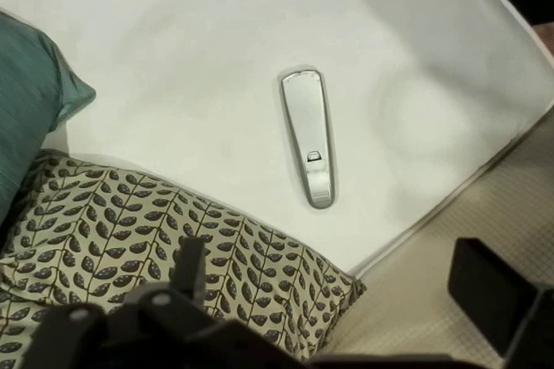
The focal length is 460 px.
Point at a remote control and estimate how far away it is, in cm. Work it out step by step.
Pixel: (307, 129)
Edge pixels: (299, 70), (324, 208)
Apparent size = sqrt((324 - 299)^2 + (208 - 70)^2) = 140 px
Real size: about 16.7 cm
Depth = focal length * real size / apparent size = 460 * 16.7 / 140 = 54.9 cm
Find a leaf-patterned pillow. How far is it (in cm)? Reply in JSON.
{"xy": [136, 249], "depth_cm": 49.3}
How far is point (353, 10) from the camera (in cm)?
49.8
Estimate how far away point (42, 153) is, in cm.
58.1
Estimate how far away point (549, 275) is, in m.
0.441
